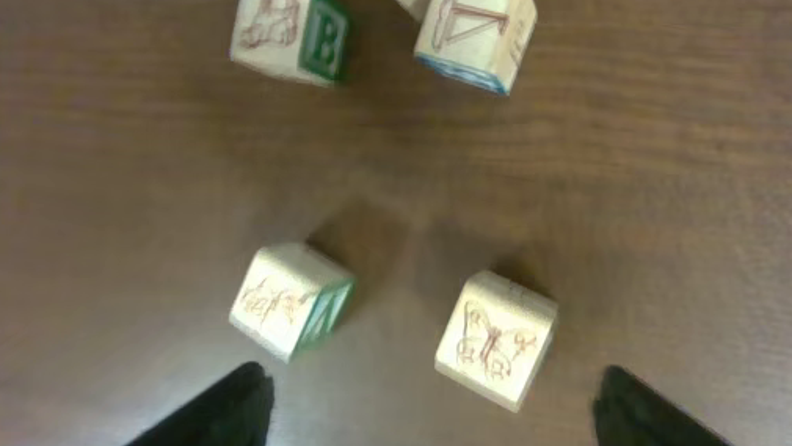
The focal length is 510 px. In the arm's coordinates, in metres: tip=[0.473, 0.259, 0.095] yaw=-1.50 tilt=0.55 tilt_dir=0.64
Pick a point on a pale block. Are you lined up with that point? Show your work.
Pale block: at (499, 333)
Spot straight below the gripper: (501, 317)
Error right in the image: about -0.001 m
Error up in the image: about -0.006 m
Image right, in the arm's axes = (cos(yaw), sin(yaw)) = (cos(-1.50), sin(-1.50)) = (0.071, -0.997)
Image up, in the arm's axes = (-sin(yaw), cos(yaw)) = (0.997, 0.071)
Move = error right * image right + error up * image up = -0.001 * (0.071, -0.997) + (-0.006) * (0.997, 0.071) = (-0.006, 0.001) m
New position = tip + move = (0.473, 0.259) + (-0.006, 0.001) = (0.467, 0.260) m
Length of the move = sqrt((-0.006)^2 + 0.001^2) = 0.006 m
Lined up (within 0.02 m)? 0.006 < 0.02, so yes
